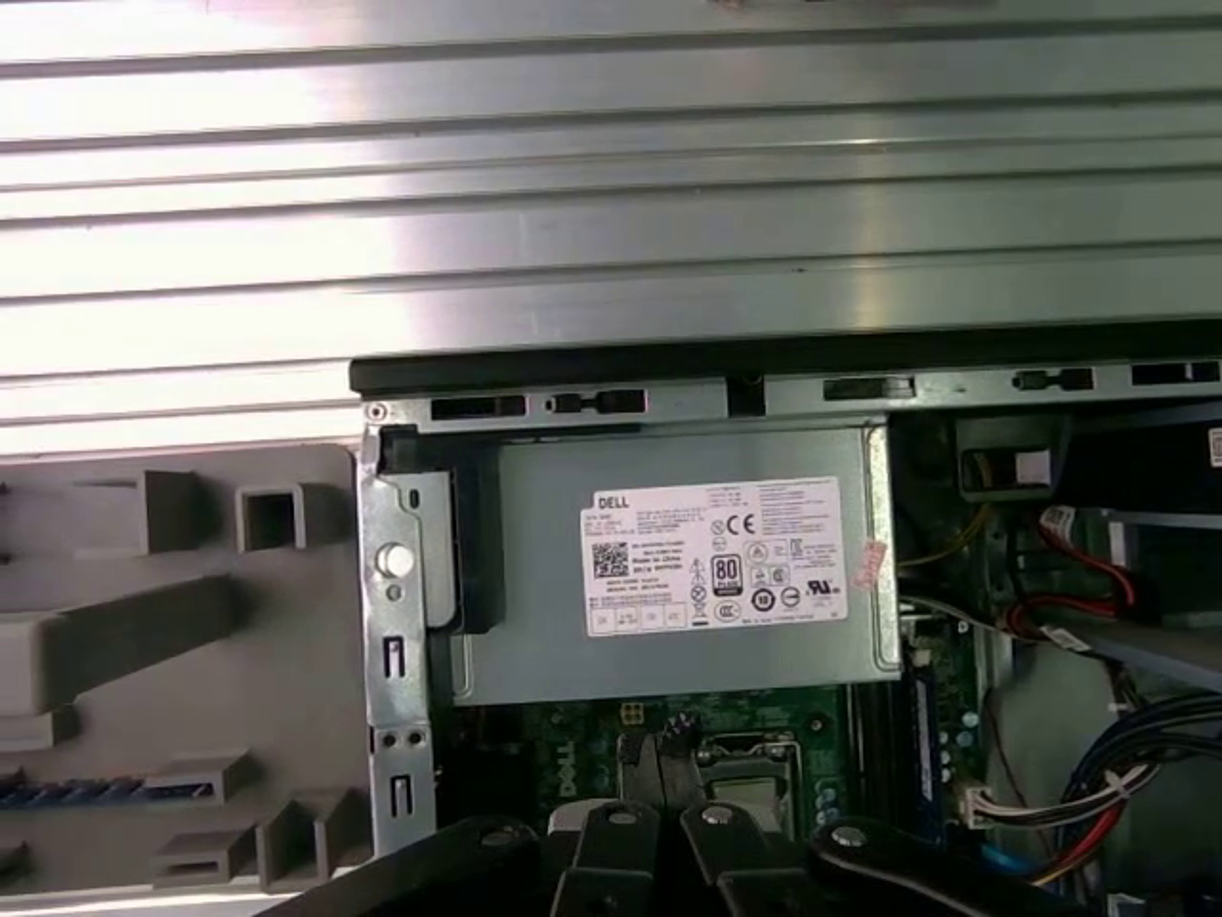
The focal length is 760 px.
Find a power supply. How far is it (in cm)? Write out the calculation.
Position in the image: (669, 574)
Opposite edges: (503, 569), (888, 548)
Apparent size = sqrt((888 - 503)^2 + (569 - 548)^2) = 386 px
True size: about 11.4 cm
Depth = focal length * true size / apparent size = 760 * 11.4 / 386 = 22.4 cm
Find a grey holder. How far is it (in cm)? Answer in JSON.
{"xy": [174, 631], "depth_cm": 31.9}
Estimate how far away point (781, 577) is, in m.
0.223
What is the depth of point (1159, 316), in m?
0.388
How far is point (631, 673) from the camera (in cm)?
22.2
